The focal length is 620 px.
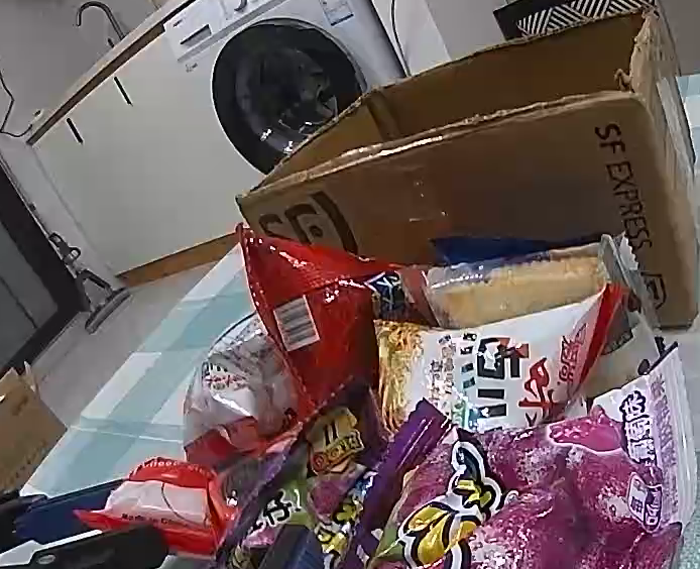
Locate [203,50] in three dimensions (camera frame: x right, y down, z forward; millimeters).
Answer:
(-469, -721, 1775)

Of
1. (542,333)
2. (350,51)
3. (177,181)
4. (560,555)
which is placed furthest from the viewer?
(177,181)

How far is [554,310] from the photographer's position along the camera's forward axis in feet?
0.606

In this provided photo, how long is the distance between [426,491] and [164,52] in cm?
209.2

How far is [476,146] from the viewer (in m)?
0.235

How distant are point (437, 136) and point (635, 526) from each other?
186 mm

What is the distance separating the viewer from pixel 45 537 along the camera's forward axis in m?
0.240

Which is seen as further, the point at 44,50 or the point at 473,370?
the point at 44,50

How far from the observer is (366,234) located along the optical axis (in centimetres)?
28.7

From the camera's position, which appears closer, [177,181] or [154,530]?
[154,530]

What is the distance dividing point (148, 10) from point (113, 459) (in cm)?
259.7

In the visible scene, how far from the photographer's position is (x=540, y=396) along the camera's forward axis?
0.168m

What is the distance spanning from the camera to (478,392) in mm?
180

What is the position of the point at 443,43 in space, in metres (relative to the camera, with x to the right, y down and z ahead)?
(0.222, -0.646, 1.548)

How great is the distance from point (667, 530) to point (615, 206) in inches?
6.51

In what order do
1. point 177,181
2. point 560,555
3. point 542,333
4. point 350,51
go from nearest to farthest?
point 560,555
point 542,333
point 350,51
point 177,181

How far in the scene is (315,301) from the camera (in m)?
0.237

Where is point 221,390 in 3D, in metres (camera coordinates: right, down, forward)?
(-0.049, 0.039, 0.229)

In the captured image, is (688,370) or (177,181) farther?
(177,181)

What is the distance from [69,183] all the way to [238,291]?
2467mm

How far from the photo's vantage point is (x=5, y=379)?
1.550 metres

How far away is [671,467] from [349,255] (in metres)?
0.177

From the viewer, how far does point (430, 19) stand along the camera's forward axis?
5.024 feet
